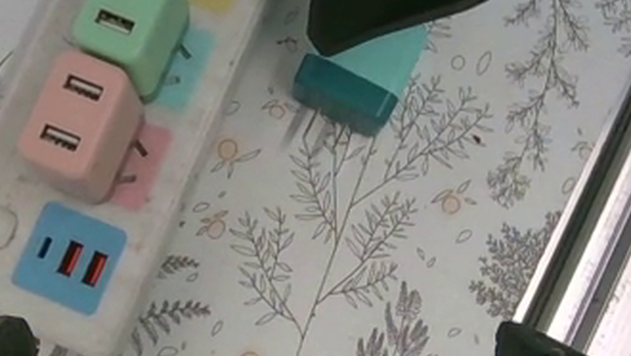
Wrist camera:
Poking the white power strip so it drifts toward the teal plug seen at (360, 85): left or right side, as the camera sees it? left
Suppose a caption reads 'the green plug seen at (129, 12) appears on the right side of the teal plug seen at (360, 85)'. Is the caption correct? no
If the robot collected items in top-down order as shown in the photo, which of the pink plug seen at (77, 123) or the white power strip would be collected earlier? the pink plug
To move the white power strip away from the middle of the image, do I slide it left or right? left
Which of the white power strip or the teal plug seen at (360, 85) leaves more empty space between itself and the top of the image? the white power strip
